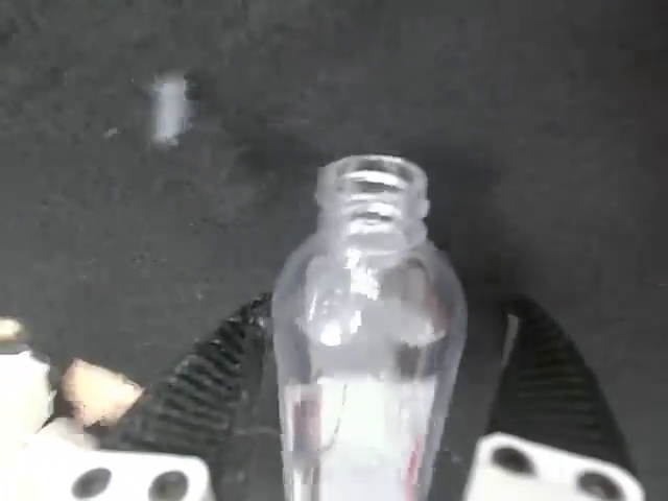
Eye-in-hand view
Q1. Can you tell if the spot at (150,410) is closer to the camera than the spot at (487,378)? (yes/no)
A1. yes

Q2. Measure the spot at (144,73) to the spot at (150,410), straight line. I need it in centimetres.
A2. 7

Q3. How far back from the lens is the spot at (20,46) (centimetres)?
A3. 11

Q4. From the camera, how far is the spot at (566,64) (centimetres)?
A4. 9

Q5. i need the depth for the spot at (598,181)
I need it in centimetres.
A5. 10

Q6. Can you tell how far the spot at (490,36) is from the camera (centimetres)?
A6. 9

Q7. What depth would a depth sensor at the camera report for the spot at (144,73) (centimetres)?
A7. 11

